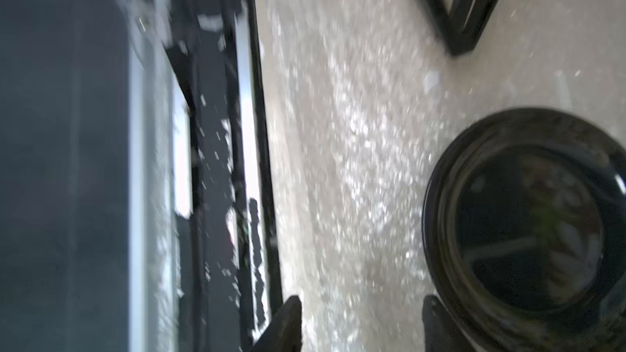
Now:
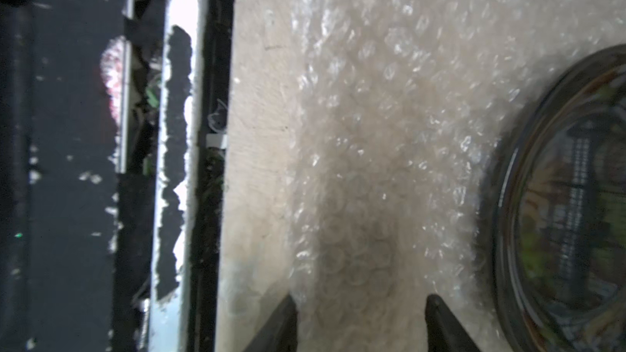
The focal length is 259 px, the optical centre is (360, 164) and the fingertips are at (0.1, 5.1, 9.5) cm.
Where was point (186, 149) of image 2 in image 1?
[261, 249]
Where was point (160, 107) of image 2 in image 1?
[248, 234]
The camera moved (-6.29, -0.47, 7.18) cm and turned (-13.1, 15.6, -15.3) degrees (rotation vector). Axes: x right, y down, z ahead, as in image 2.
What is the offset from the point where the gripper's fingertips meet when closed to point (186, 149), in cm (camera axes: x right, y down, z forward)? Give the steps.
In image 1: (261, 249)
Lens distortion: small, but non-square pixels can throw off triangulation
Depth ≈ 8.2 cm
Right of the camera = (x - centre x) * depth / focal length = (186 - 360) * 8.2 / 259 = -5.5 cm
Down from the camera = (y - centre y) * depth / focal length = (149 - 164) * 8.2 / 259 = -0.5 cm
From the fingertips = (right, down, depth) - fingertips = (-5.5, -0.5, 8.2) - (0.1, 5.1, 9.5) = (-5.6, -5.6, -1.3) cm
Would the fingertips close on that exact spot? no
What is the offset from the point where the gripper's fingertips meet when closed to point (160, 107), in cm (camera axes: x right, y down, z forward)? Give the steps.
In image 1: (248, 234)
Lens distortion: small, but non-square pixels can throw off triangulation
Depth ≈ 7.9 cm
Right of the camera = (x - centre x) * depth / focal length = (160 - 360) * 7.9 / 259 = -6.1 cm
Down from the camera = (y - centre y) * depth / focal length = (107 - 164) * 7.9 / 259 = -1.7 cm
From the fingertips = (right, down, depth) - fingertips = (-6.1, -1.7, 7.9) - (0.1, 5.1, 9.5) = (-6.2, -6.8, -1.6) cm
Would the fingertips close on that exact spot? no
